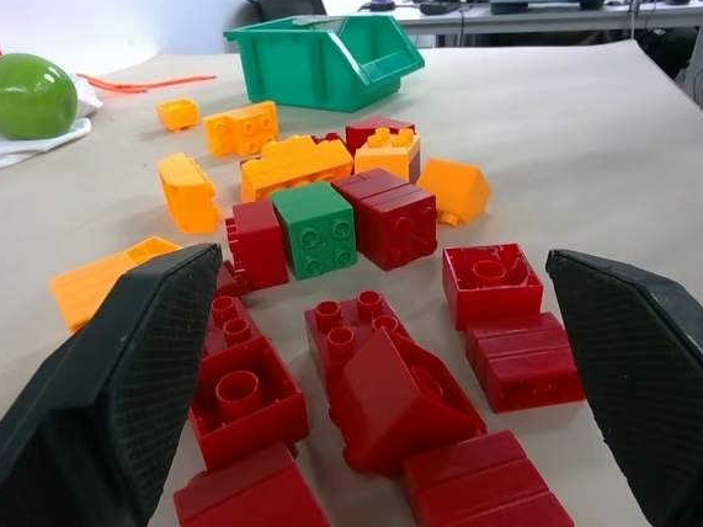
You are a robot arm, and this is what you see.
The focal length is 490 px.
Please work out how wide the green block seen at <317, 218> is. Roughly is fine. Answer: 1 inch.
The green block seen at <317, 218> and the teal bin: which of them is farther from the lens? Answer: The teal bin.
